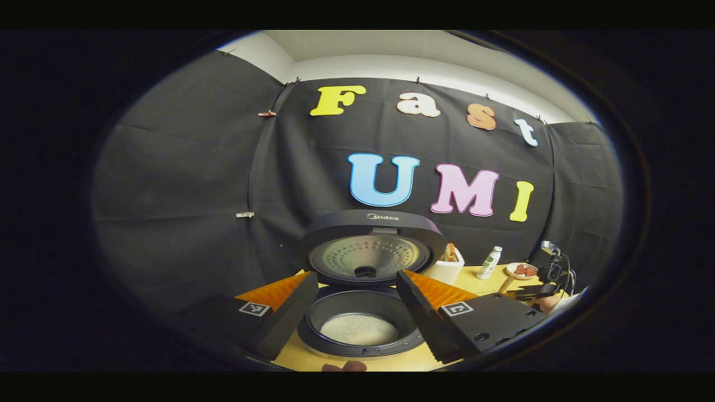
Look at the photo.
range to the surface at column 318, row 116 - 829 mm
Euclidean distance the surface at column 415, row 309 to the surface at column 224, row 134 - 1026 mm
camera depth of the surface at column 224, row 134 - 652 mm
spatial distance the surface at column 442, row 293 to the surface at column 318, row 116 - 976 mm
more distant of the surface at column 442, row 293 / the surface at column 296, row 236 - The surface at column 296, row 236
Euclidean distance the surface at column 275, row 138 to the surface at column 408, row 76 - 879 mm
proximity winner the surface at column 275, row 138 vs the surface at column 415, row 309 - The surface at column 415, row 309
